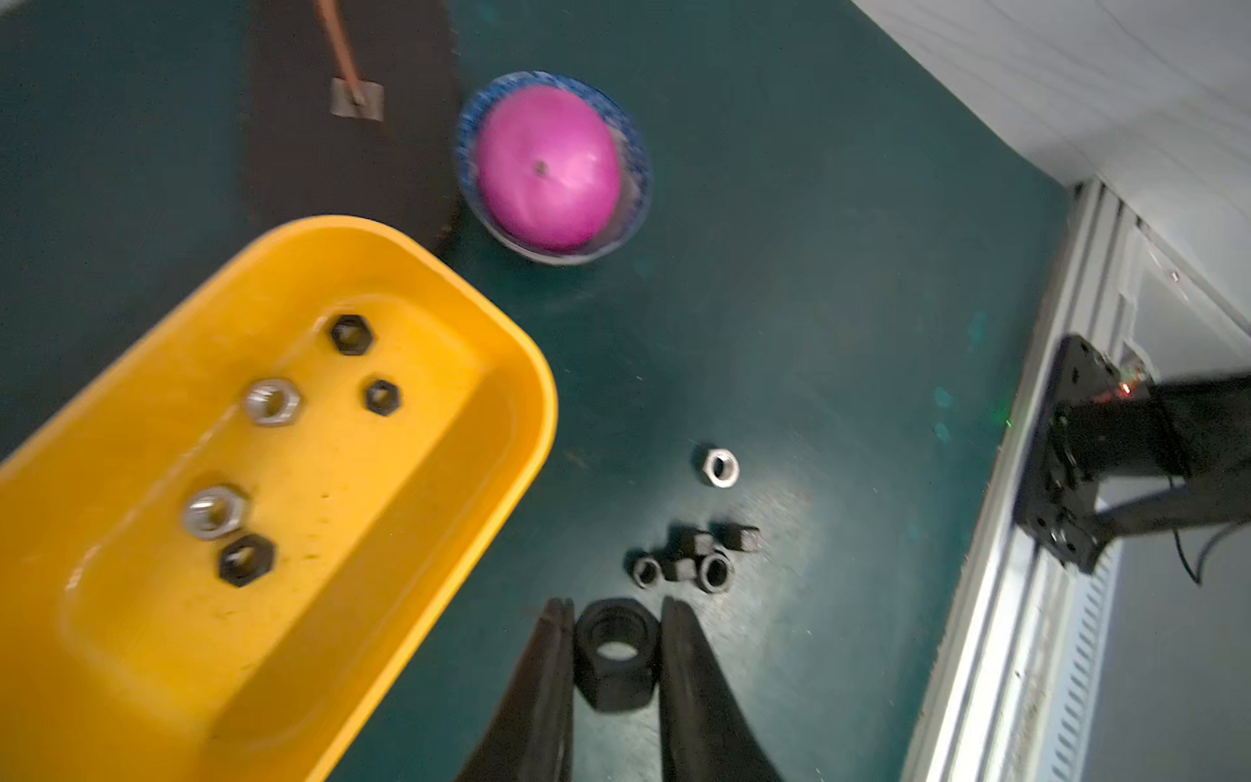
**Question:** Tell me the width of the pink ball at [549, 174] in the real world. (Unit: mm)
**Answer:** 75 mm

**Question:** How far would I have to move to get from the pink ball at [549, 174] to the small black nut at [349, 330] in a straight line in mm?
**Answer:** 144 mm

